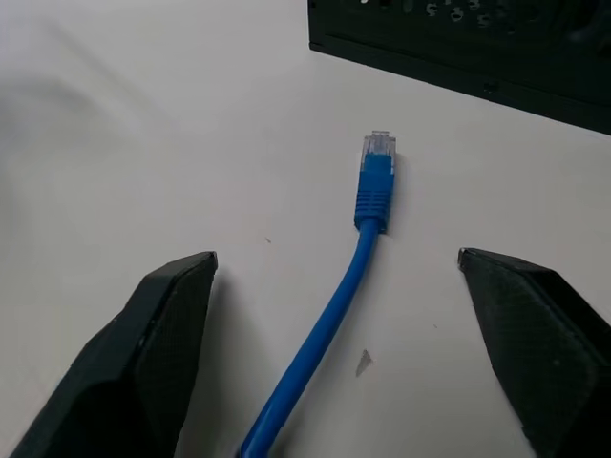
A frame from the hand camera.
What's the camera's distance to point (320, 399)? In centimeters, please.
approximately 8.5 cm
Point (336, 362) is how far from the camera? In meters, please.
approximately 0.090 m
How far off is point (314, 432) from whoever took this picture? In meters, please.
approximately 0.081 m
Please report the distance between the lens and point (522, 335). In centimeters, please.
approximately 7.3 cm
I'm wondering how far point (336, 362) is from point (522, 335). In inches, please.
approximately 1.6 in
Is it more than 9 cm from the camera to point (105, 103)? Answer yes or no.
yes
